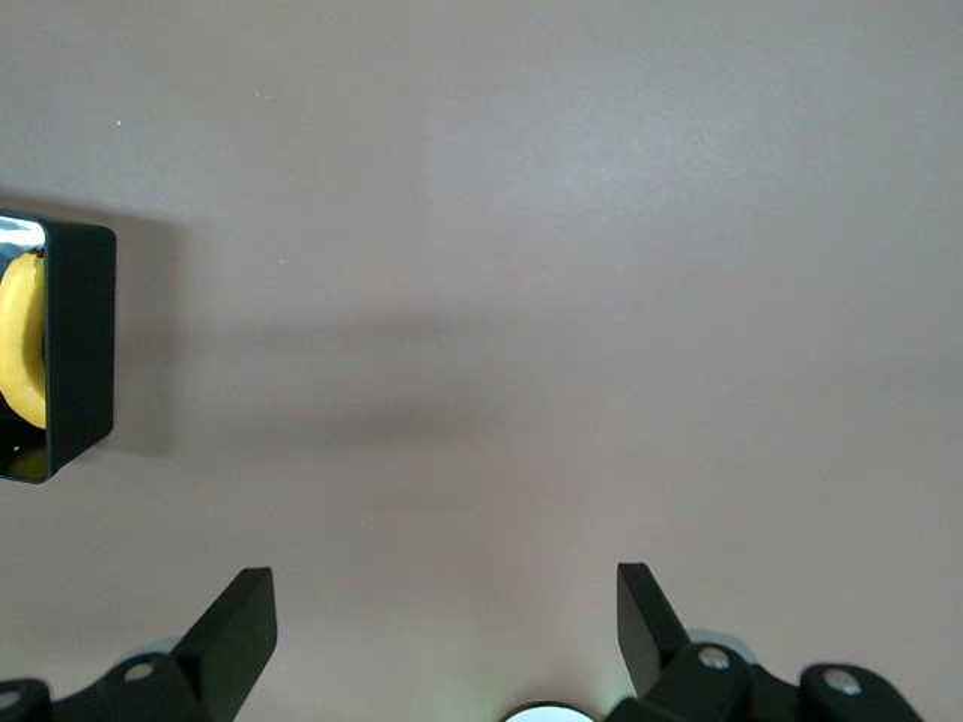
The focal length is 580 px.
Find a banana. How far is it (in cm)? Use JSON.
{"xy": [21, 286], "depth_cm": 53.9}
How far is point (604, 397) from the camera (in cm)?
59.1
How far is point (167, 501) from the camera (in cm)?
64.0
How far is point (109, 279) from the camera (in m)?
0.570
